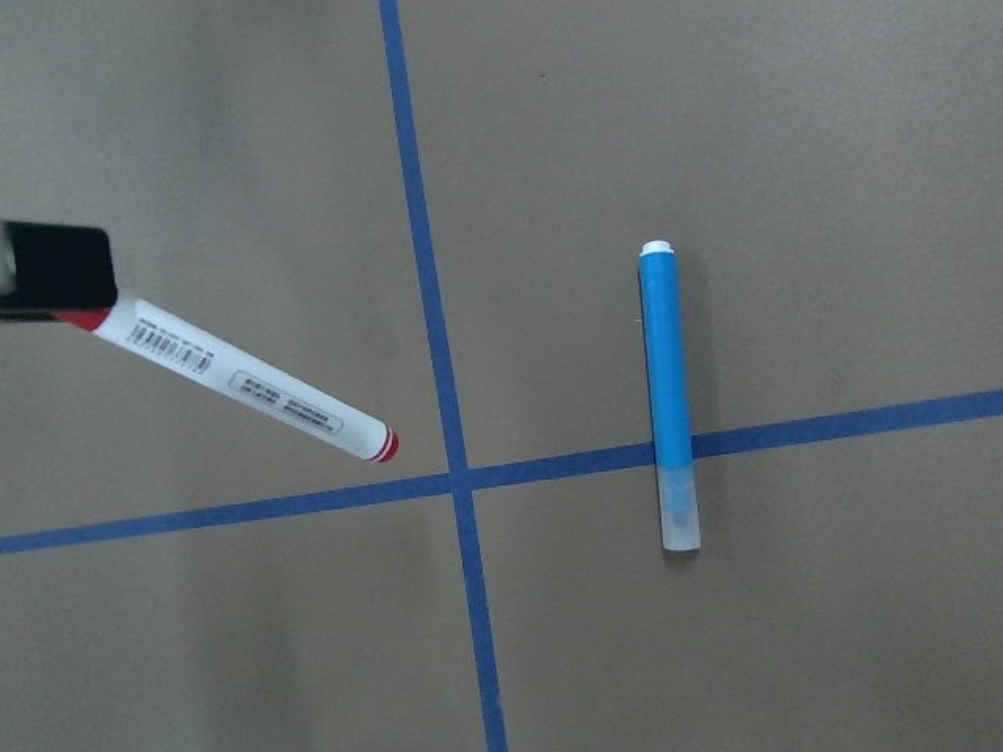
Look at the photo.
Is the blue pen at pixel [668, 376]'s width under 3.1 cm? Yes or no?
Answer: yes
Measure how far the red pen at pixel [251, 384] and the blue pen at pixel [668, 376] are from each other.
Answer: about 17.1 cm
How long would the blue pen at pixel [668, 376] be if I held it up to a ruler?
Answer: about 13.4 cm
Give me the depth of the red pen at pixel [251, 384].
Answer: about 23.1 cm
